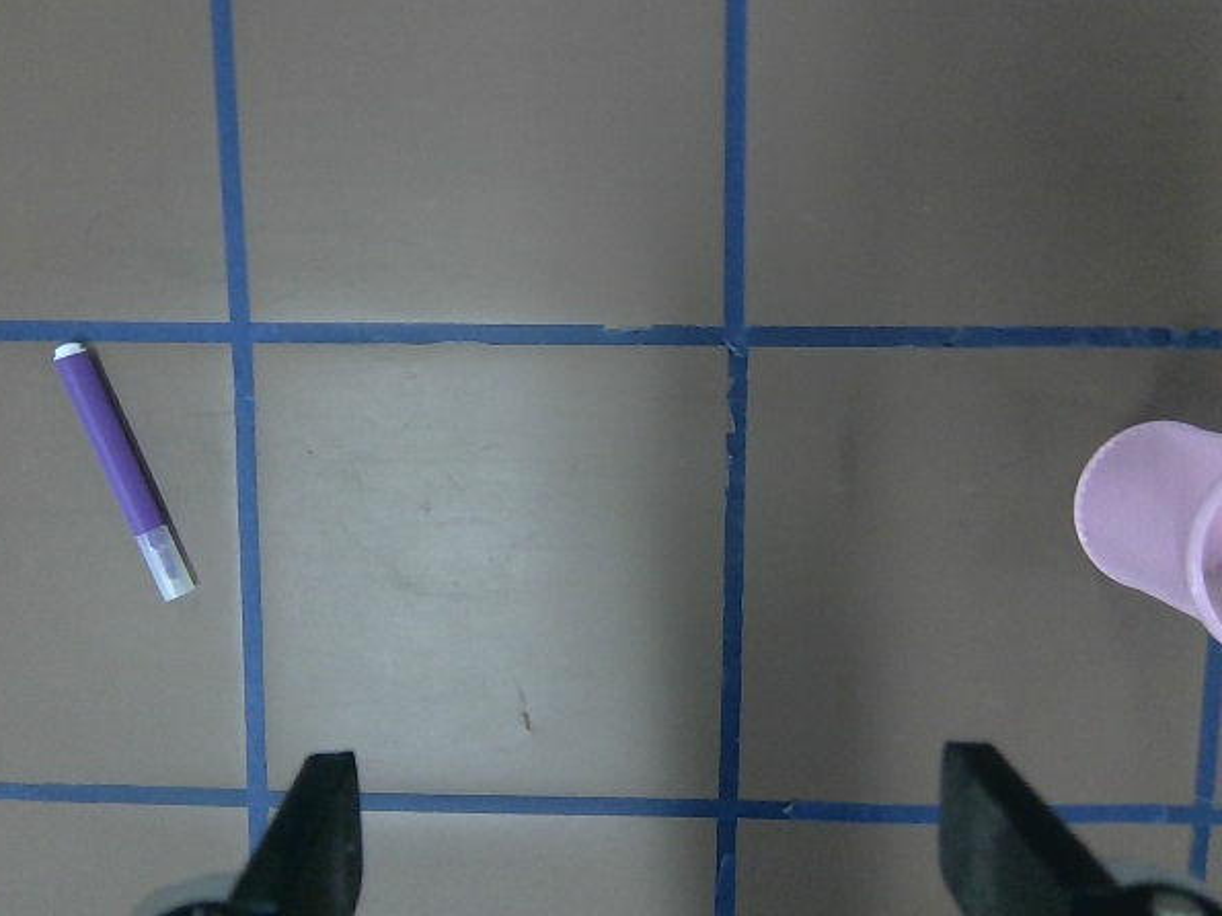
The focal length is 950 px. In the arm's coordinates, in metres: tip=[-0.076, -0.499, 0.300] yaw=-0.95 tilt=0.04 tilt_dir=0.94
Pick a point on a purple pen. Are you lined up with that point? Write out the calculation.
Purple pen: at (74, 362)
Going straight down, the gripper lands at: (608, 494)
Gap right in the picture ≈ -0.258 m
Gap up in the picture ≈ 0.071 m
Picture right, in the arm's axes = (cos(yaw), sin(yaw)) = (cos(-0.95), sin(-0.95)) = (0.582, -0.813)
Picture up, in the arm's axes = (-sin(yaw), cos(yaw)) = (0.813, 0.582)
Move = gap right × picture right + gap up × picture up = -0.258 × (0.582, -0.813) + 0.071 × (0.813, 0.582) = (-0.092, 0.251) m
New position = tip + move = (-0.076, -0.499) + (-0.092, 0.251) = (-0.168, -0.248) m
Length of the move = √((-0.092)² + 0.251²) = 0.267 m
Lined up (within 0.02 m)? 0.267 ≥ 0.02, so no
